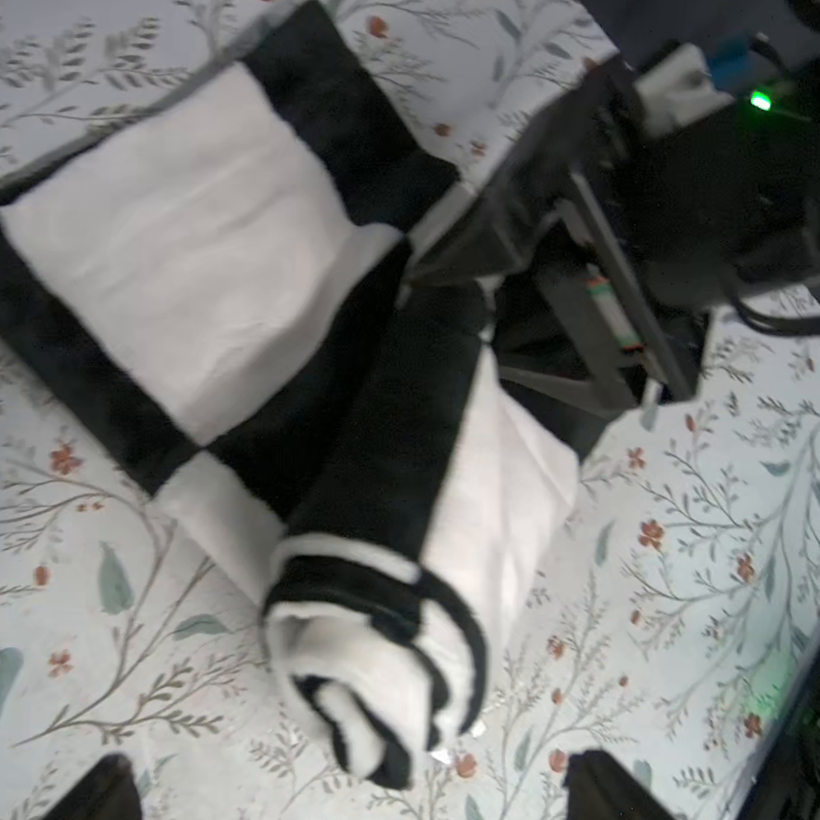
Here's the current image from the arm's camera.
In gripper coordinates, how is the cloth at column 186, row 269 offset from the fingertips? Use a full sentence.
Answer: Along the gripper's own axes, the cloth at column 186, row 269 is offset from the fingertips by 3.2 in to the left, 1.7 in up and 9.0 in forward.
